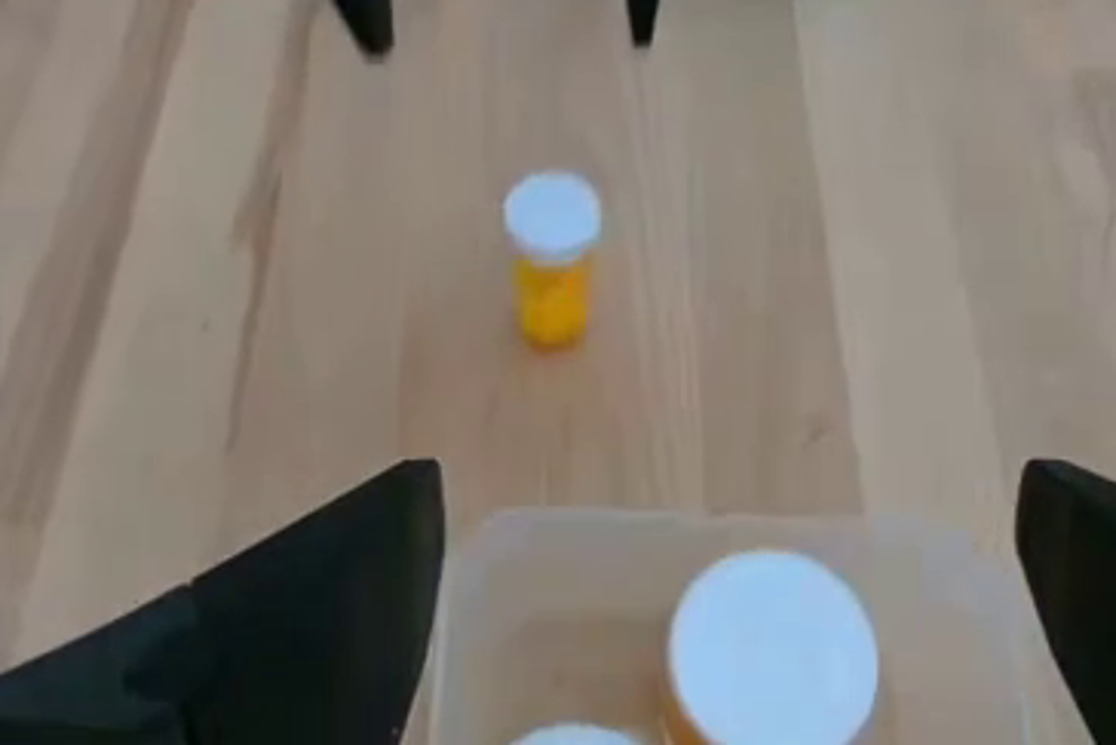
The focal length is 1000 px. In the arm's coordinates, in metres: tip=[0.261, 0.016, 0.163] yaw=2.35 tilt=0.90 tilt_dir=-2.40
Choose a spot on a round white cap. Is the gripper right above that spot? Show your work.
Round white cap: pixel (774, 657)
Where the gripper would land: (660, 688)
Offset right in the image ≈ 0.024 m
Offset up in the image ≈ 0.006 m
Image right, in the arm's axes = (cos(yaw), sin(yaw)) = (cos(2.35), sin(2.35)) = (-0.703, 0.711)
Image up, in the arm's axes = (-sin(yaw), cos(yaw)) = (-0.711, -0.703)
Move = offset right × image right + offset up × image up = 0.024 × (-0.703, 0.711) + 0.006 × (-0.711, -0.703) = (-0.021, 0.013) m
Target = tip + move = (0.261, 0.016) + (-0.021, 0.013) = (0.240, 0.029) m
Length of the move = √((-0.021)² + 0.013²) = 0.025 m
Lined up (within 0.02 m)? 0.025 ≥ 0.02, so no
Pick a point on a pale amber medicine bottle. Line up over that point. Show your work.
Pale amber medicine bottle: pixel (550, 200)
Where the gripper would land: (660, 688)
Offset right in the image ≈ -0.027 m
Offset up in the image ≈ 0.125 m
Image right, in the arm's axes = (cos(yaw), sin(yaw)) = (cos(2.35), sin(2.35)) = (-0.703, 0.711)
Image up, in the arm's axes = (-sin(yaw), cos(yaw)) = (-0.711, -0.703)
Move = offset right × image right + offset up × image up = -0.027 × (-0.703, 0.711) + 0.125 × (-0.711, -0.703) = (-0.070, -0.107) m
Target = tip + move = (0.261, 0.016) + (-0.070, -0.107) = (0.191, -0.091) m
Length of the move = √((-0.070)² + (-0.107)²) = 0.128 m
Lined up before moving (within 0.02 m)? 0.128 ≥ 0.02, so no
